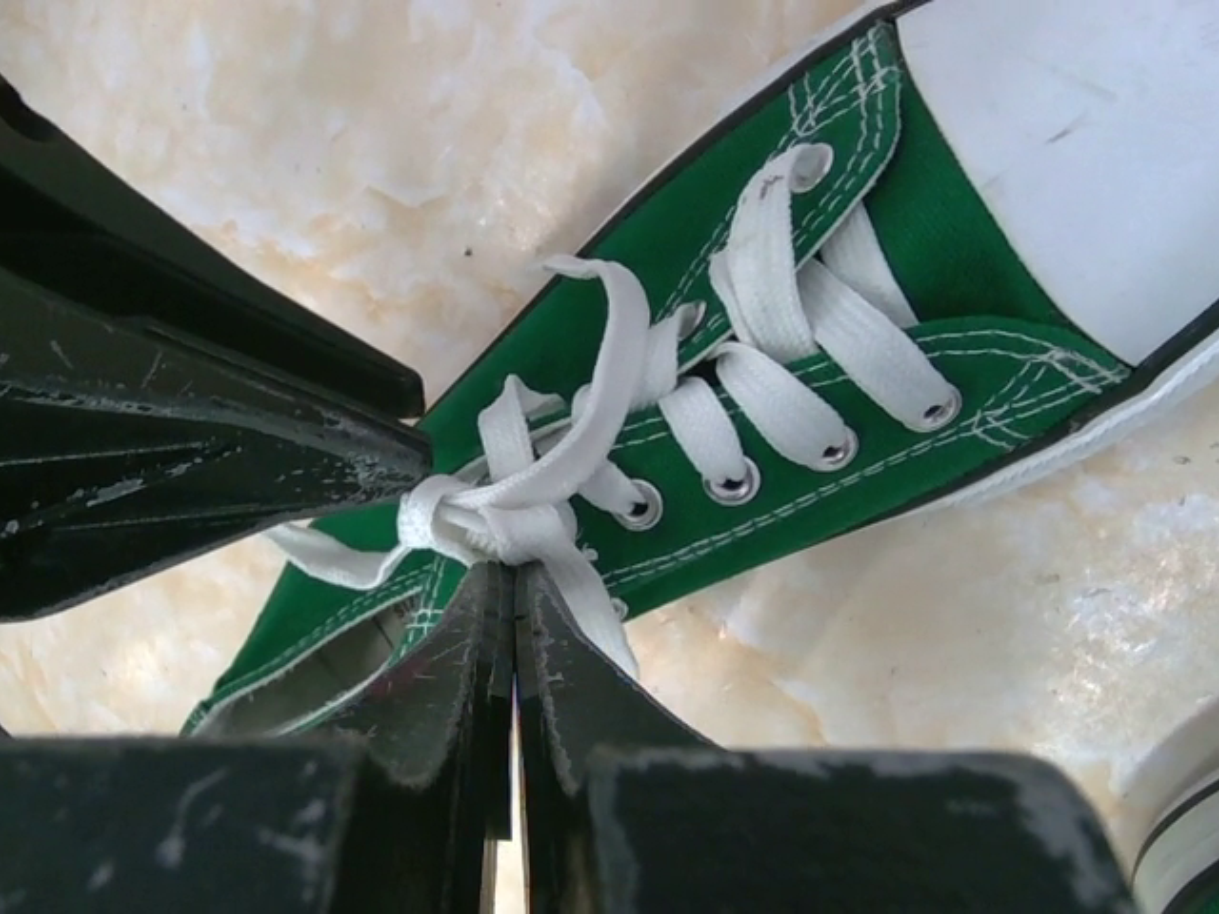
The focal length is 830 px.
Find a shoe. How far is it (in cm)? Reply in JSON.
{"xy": [989, 229], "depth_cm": 12.8}
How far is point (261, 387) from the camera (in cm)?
12.8
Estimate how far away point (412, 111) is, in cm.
22.5
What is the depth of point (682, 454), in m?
0.145
